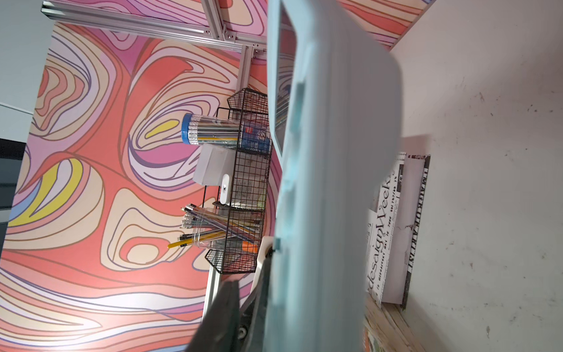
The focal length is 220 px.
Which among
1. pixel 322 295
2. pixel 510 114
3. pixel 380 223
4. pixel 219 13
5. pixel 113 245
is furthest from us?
pixel 113 245

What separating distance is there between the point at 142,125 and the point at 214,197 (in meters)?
0.278

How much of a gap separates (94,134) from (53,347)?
1.693ft

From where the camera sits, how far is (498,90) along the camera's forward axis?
0.272 m

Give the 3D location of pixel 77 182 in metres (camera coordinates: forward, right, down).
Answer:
(0.591, -0.550, 0.016)

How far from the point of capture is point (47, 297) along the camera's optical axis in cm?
57.2

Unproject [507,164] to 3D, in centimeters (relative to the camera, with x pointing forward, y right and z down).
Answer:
(25.4, 25.2, -1.3)

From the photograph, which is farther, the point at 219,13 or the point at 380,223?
the point at 219,13

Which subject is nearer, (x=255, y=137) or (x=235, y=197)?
(x=235, y=197)

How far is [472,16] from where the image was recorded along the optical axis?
32.1 centimetres

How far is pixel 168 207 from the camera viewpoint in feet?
1.974

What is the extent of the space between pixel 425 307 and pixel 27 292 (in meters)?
0.902

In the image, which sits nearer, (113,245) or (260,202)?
(260,202)

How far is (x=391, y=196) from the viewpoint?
0.405 metres

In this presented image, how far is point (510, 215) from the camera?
0.246 m

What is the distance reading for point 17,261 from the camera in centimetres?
57.1

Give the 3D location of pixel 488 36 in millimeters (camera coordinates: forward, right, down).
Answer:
(293, 272, -171)

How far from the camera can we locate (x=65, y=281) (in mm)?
577

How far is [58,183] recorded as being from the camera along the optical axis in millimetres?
587

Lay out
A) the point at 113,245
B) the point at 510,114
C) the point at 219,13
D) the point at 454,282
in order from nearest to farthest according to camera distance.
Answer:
the point at 510,114 < the point at 454,282 < the point at 219,13 < the point at 113,245

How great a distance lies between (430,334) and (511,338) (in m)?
0.121

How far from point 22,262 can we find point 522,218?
99.1cm

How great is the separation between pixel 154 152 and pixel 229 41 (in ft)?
1.169
